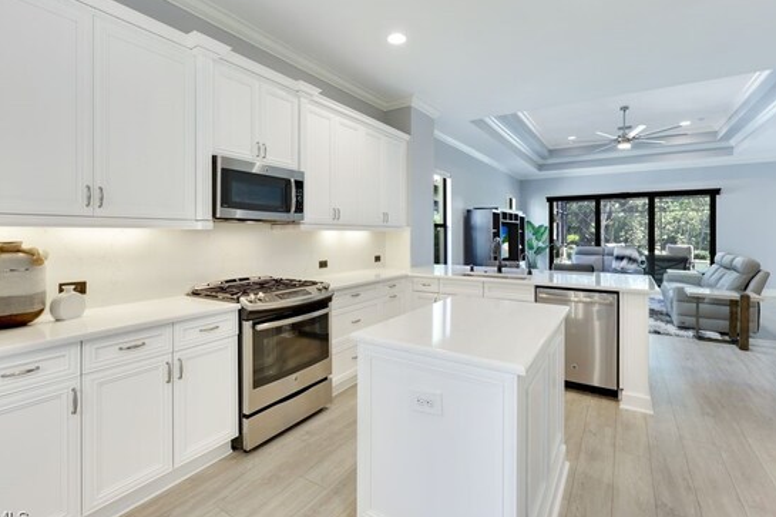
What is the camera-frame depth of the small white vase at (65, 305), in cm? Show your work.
Opposite edges: (49, 304), (86, 304)
Physical size across the view ~ 18.4 cm
Size in pixels = 86 - 49 = 37 px
Focal length ~ 380 px
Depth = focal length * physical size / size in pixels = 380 * 18.4 / 37 = 189.0 cm
